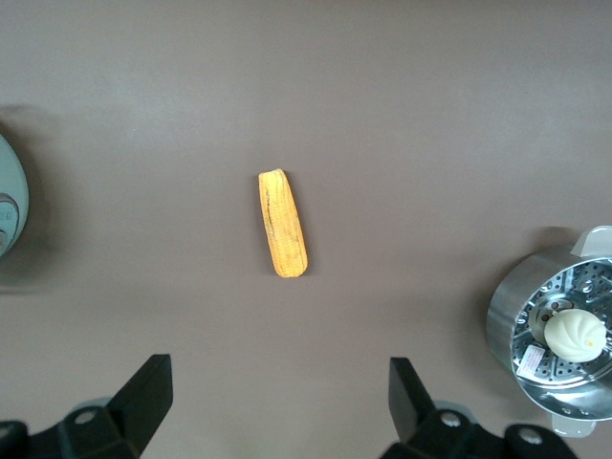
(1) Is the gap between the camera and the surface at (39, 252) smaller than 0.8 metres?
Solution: Yes
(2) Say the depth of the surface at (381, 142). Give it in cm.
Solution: 53.0 centimetres
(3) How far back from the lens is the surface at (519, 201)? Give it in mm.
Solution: 541 millimetres
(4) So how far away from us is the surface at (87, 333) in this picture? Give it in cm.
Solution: 59.7 centimetres
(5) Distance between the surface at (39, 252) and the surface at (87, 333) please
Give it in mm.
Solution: 147 millimetres
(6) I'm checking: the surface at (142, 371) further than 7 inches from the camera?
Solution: No
